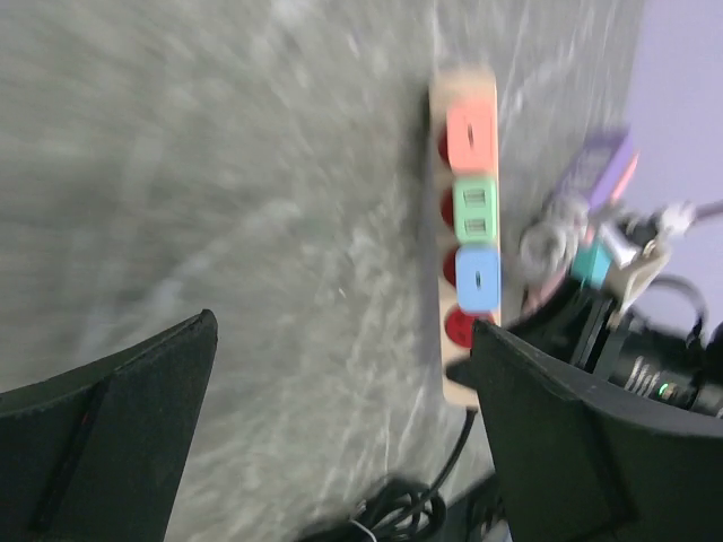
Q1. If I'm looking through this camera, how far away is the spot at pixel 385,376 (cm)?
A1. I'd estimate 35.6 centimeters.

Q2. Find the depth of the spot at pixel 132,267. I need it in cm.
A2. Somewhere near 20.1 centimeters.

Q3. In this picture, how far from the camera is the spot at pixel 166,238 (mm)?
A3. The camera is 210 millimeters from the spot at pixel 166,238.

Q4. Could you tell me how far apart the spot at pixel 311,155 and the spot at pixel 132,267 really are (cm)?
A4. The distance is about 11.8 centimeters.

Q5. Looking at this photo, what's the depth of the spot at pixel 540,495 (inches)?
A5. Its depth is about 3.6 inches.

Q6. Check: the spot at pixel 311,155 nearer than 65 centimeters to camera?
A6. Yes.

